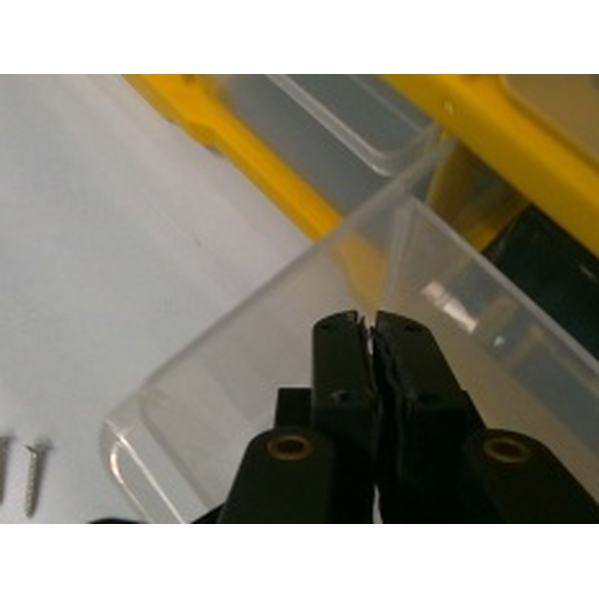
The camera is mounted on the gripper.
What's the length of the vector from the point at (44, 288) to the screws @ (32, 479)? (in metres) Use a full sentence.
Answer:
Measured point to point, the point at (44, 288) and the screws @ (32, 479) are 0.074 m apart.
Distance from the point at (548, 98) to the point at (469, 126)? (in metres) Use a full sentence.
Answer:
The straight-line distance between the point at (469, 126) and the point at (548, 98) is 0.017 m.
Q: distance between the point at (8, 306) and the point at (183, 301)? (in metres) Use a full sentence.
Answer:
The vector from the point at (8, 306) to the point at (183, 301) has a length of 0.070 m.
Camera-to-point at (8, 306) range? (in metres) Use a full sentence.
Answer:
From the lens, the point at (8, 306) is about 0.222 m away.
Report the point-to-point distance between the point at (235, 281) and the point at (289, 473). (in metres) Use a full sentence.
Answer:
The distance of the point at (235, 281) from the point at (289, 473) is about 0.161 m.
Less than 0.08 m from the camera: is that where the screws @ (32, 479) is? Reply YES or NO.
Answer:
NO
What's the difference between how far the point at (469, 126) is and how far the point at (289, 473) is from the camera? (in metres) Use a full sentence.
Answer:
The front-to-back separation from the point at (289, 473) back to the point at (469, 126) is 0.042 m.
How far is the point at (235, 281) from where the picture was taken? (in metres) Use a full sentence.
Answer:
The distance from the camera to the point at (235, 281) is 0.222 m.
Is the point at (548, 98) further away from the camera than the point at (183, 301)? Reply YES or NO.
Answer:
NO
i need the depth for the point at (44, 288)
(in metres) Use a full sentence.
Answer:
The z-distance from the camera to the point at (44, 288) is 0.224 m.
